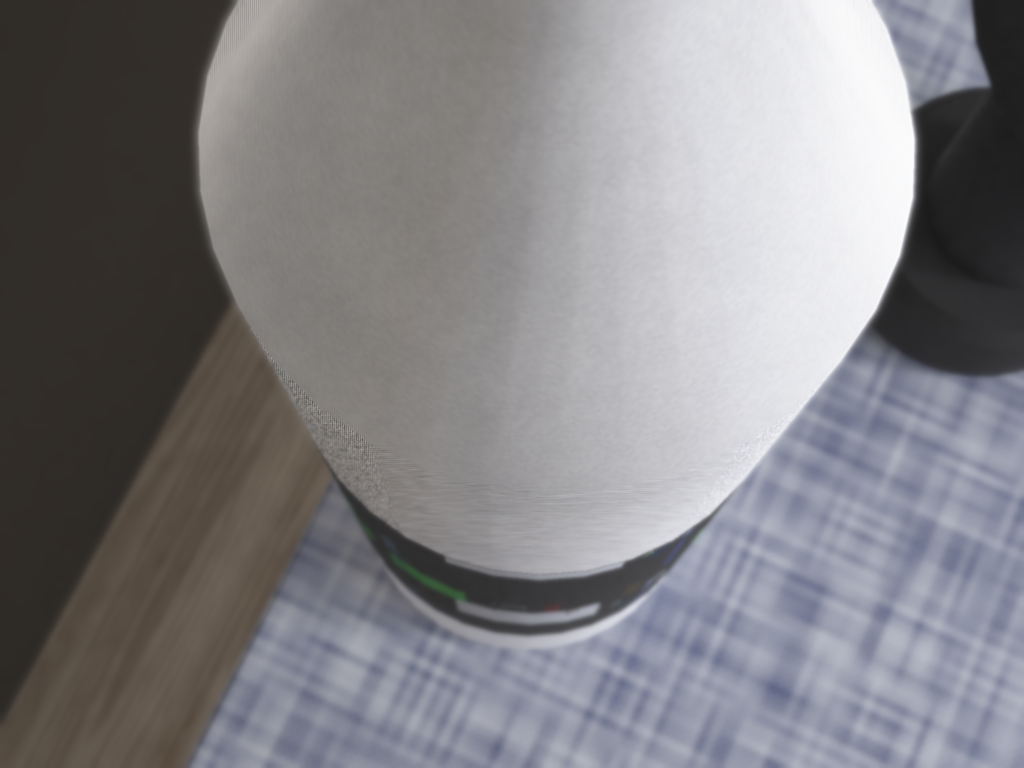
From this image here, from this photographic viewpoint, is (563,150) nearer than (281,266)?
Yes

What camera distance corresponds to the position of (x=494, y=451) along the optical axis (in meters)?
0.17

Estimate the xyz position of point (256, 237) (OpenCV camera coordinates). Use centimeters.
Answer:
(-2.9, -1.7, 17.5)

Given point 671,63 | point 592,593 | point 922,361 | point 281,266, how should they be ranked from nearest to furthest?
point 671,63 → point 281,266 → point 592,593 → point 922,361

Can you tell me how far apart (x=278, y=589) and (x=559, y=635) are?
0.08 meters

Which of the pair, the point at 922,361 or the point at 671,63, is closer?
the point at 671,63

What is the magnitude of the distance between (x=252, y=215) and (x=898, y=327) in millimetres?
268

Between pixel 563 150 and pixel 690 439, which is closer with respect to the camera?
pixel 563 150

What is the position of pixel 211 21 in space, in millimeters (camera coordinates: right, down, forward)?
(-158, -191, 813)

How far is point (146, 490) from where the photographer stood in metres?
1.03

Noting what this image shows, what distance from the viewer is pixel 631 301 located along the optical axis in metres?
0.16

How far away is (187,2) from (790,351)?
65.7cm

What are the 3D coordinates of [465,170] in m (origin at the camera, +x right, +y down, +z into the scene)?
(-0.004, -0.020, 0.146)

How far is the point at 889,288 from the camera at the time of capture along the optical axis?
15.60 inches

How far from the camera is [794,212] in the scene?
0.526 feet

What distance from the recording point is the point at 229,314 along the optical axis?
1.06m

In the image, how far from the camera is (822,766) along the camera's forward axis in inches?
15.63

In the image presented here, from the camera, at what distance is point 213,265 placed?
990 mm

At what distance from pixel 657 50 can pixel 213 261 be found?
877 mm

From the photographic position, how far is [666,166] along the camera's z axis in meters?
0.14

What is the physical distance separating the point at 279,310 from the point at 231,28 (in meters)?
0.04

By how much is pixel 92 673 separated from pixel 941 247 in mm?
750

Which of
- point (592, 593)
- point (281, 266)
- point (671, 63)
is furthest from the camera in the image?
point (592, 593)
